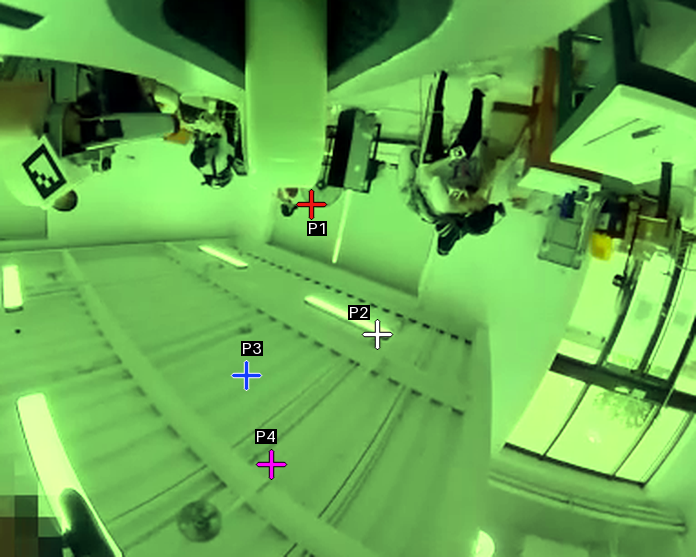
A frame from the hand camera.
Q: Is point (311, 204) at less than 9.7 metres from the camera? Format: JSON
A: {"value": true}
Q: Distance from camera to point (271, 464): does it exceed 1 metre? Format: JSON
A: {"value": true}
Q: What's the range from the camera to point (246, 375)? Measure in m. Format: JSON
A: {"value_m": 2.47}
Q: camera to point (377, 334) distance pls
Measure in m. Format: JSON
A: {"value_m": 3.28}
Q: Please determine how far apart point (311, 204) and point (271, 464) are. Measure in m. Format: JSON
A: {"value_m": 4.53}
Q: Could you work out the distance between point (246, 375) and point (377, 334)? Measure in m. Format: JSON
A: {"value_m": 1.54}
